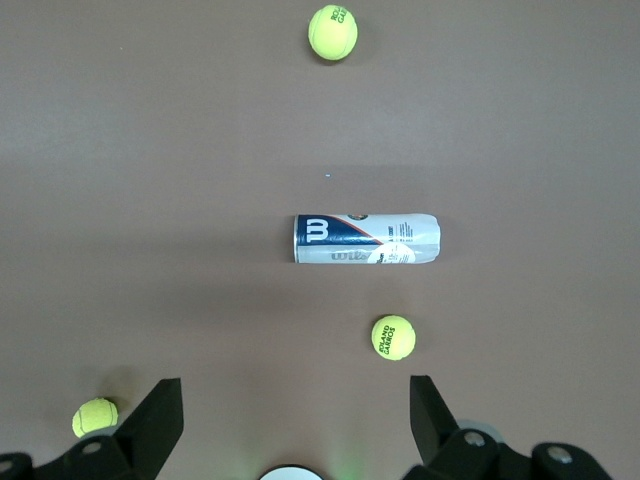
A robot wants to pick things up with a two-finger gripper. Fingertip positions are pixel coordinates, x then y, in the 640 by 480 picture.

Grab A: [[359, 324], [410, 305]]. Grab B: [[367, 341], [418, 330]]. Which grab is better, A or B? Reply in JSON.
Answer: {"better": "B", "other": "slips"}

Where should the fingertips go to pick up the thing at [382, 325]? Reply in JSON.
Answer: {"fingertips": [[367, 344], [418, 325]]}

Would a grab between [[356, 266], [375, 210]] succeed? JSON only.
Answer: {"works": true}

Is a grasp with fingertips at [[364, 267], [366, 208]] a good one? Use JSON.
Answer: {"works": true}

